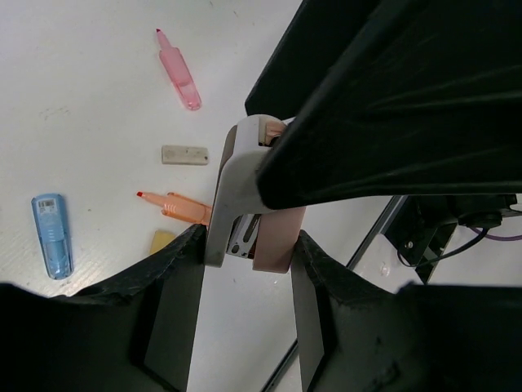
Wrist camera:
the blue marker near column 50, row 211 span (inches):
3
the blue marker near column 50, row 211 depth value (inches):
12
